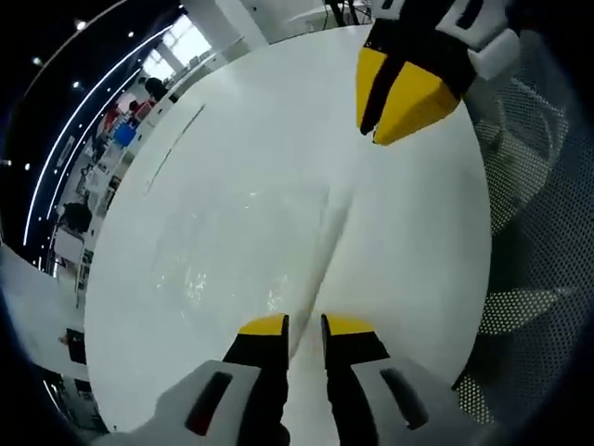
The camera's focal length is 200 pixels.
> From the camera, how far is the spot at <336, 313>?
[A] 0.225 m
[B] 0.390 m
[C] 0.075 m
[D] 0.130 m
D
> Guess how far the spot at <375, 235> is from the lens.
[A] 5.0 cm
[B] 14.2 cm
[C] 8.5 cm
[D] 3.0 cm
B
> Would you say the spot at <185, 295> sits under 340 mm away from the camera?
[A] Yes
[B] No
A
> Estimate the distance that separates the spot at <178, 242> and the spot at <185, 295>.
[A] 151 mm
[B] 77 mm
B
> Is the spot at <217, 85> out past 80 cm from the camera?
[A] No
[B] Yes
A
